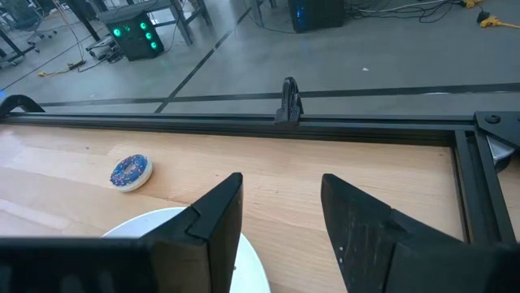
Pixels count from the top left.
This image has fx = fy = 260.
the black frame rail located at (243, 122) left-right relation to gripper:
left
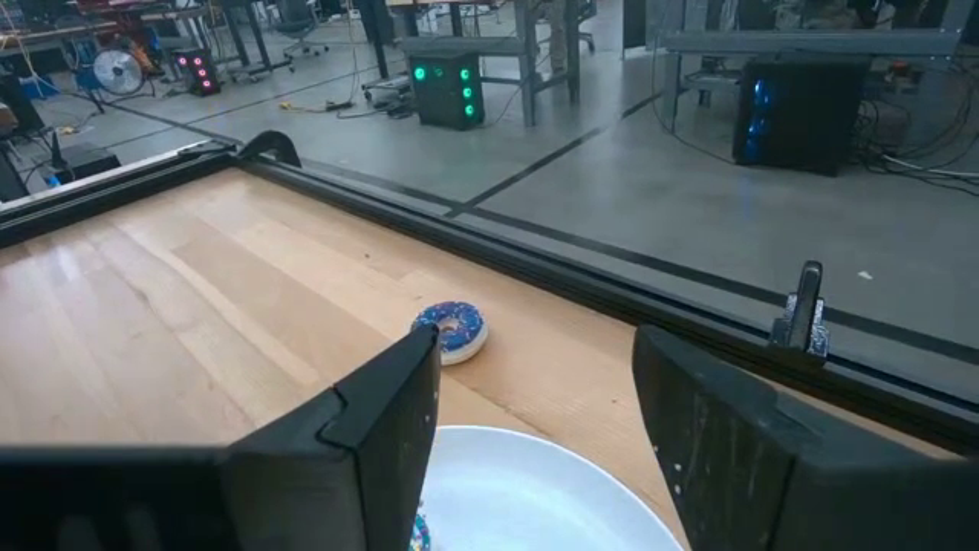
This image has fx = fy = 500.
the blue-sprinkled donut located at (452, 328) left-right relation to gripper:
left
